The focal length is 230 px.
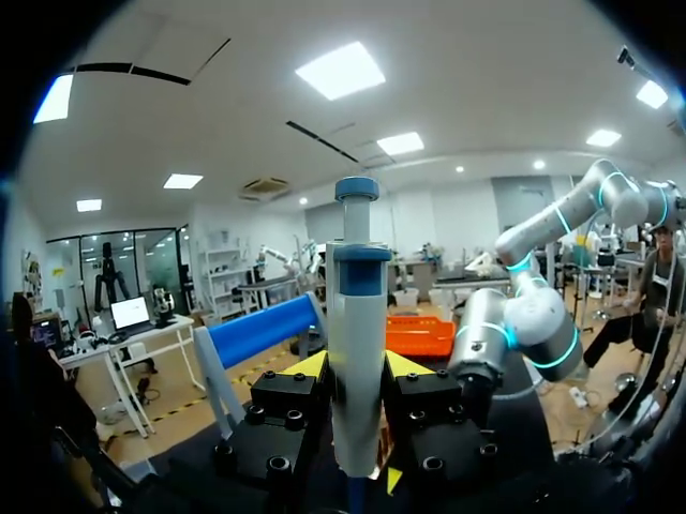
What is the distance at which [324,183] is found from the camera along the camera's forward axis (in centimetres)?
440.4

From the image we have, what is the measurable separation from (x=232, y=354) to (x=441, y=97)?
2.694 meters

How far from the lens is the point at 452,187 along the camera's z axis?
191.15 inches

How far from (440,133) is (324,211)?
4.110 m

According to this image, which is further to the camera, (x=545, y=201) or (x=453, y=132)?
(x=545, y=201)

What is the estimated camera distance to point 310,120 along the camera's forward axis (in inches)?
84.38

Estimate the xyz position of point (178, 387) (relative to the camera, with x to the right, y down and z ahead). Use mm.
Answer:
(-1780, 1210, 1553)

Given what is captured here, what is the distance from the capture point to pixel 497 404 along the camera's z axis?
35.7 centimetres

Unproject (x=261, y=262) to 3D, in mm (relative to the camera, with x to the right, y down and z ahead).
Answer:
(-1311, -72, 3032)

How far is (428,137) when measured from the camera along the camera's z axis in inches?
110.13

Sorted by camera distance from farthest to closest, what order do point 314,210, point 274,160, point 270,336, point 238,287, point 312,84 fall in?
1. point 314,210
2. point 238,287
3. point 274,160
4. point 312,84
5. point 270,336

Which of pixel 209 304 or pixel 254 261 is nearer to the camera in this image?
pixel 209 304

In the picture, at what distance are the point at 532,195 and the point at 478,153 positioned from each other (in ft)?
7.817

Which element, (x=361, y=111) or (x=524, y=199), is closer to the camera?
(x=361, y=111)

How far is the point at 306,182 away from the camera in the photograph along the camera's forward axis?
4.338 metres

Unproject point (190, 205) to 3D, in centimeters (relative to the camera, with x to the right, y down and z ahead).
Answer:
(-361.6, -139.4, 394.1)

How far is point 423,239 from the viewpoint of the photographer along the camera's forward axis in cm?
524.2

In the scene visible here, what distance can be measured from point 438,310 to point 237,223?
4.625 m

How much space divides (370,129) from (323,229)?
3.975 meters

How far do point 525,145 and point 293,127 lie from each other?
362.3 centimetres

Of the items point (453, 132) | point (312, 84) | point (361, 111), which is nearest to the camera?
point (312, 84)

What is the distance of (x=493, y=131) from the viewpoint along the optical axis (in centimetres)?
237.8

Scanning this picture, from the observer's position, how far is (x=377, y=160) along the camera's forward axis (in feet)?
11.925
